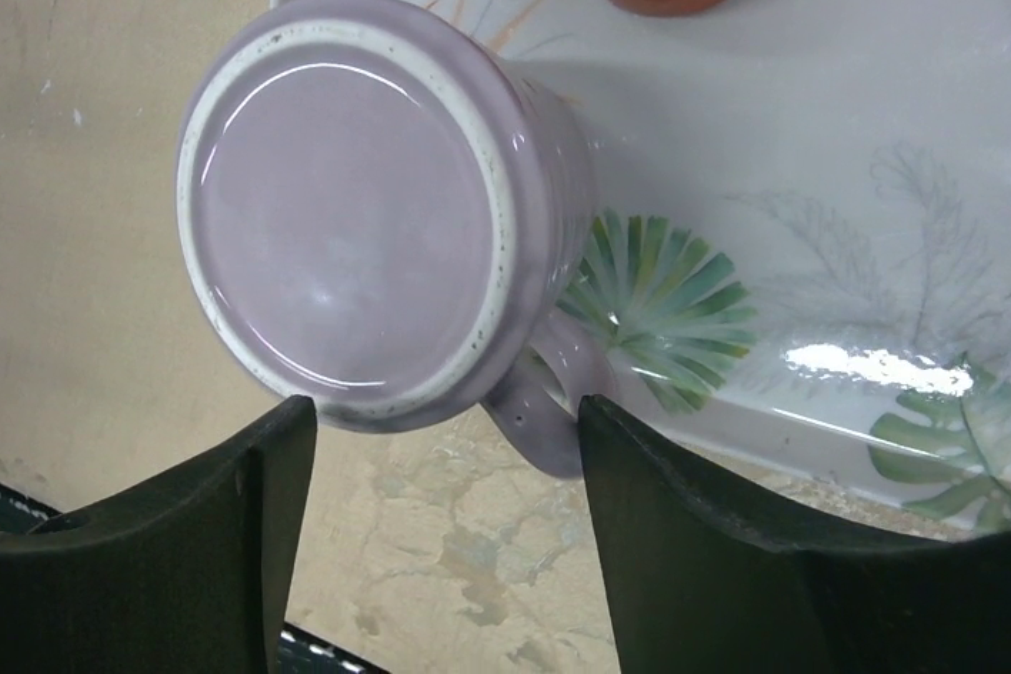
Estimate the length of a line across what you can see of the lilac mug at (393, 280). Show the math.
Actual size ≈ 9.1 cm
Opposite edges: (360, 430), (450, 26)
Size in the image = sqrt((450 - 360)^2 + (430 - 26)^2) = 414 px
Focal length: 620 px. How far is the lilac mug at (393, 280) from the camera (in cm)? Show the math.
Depth = focal length * actual size / size in the image = 620 * 9.1 / 414 = 13.6 cm
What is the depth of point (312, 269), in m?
0.146
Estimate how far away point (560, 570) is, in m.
0.250
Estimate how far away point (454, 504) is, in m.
0.260
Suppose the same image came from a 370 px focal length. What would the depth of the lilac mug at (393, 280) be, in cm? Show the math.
Depth = focal length * actual size / size in the image = 370 * 9.1 / 414 = 8.1 cm
